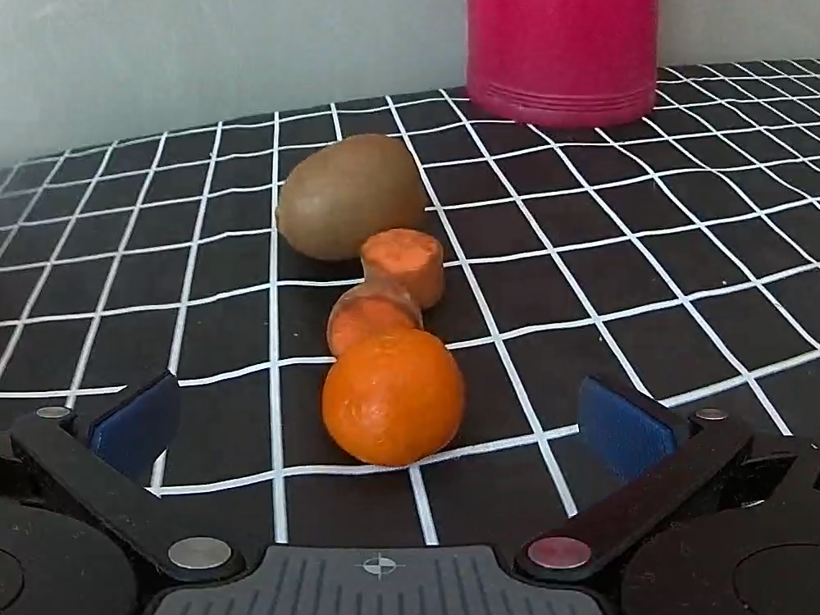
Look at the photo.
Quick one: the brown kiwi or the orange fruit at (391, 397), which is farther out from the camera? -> The brown kiwi.
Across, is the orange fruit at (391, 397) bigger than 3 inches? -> No
